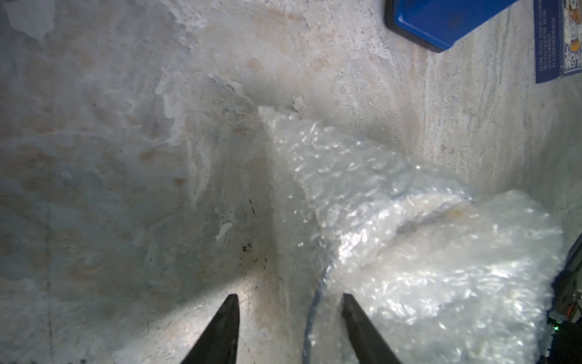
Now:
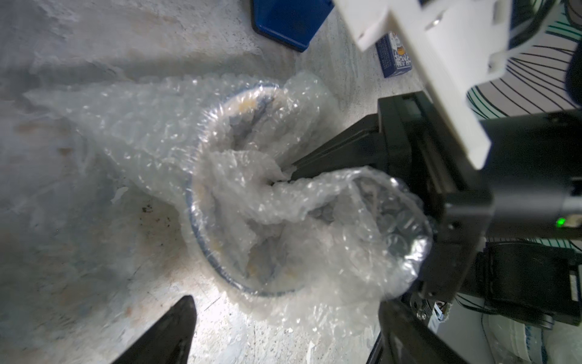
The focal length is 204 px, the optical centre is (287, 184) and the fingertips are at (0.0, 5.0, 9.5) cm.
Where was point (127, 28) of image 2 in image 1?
[250, 32]
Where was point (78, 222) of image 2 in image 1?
[185, 259]
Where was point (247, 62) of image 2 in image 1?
[371, 69]
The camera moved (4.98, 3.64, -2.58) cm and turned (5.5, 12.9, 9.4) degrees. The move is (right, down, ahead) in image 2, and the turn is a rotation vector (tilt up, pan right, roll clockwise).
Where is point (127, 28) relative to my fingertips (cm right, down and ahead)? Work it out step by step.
Match in image 1: (250, 32)
Lens distortion: small
With the camera's turn undone = (250, 32) rotated by (-5.5, -12.9, -9.4) degrees = (180, 62)
Parallax in x = 180 - 127 = 53 px
Pixels from centre = 180 - 287 = -107 px
Depth = (focal length · move right - pixels from centre · move ahead) / parallax = (204 · 4.98 - (-107) · (-2.58)) / 53 = (1015.92 - 276.06) / 53 = 739.86 / 53 = 14.0 cm
Right of the camera ≈ -11.1 cm
Down from the camera ≈ -10.0 cm
Offset = (right, down, depth) - fingertips = (-11.1, -10.0, 14.0) - (0.0, 5.0, 9.5) = (-11.1, -15.0, 4.5) cm
Between the fingers? no
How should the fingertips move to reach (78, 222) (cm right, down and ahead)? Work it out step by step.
Match in image 1: (185, 259)
Lens distortion: small
With the camera's turn undone = (185, 259) rotated by (-5.5, -12.9, -9.4) degrees = (131, 319)
Parallax in y = 319 - 222 = 97 px
Pixels from centre = 319 - 184 = 135 px
Depth = (focal length · move down - pixels from centre · move ahead) / parallax = (204 · 3.64 - 135 · (-2.58)) / 97 = (742.56 - (-348.3)) / 97 = 1090.86 / 97 = 11.2 cm
Right of the camera ≈ -11.6 cm
Down from the camera ≈ 2.0 cm
Offset = (right, down, depth) - fingertips = (-11.6, 2.0, 11.2) - (0.0, 5.0, 9.5) = (-11.6, -3.0, 1.7) cm
Between the fingers? no
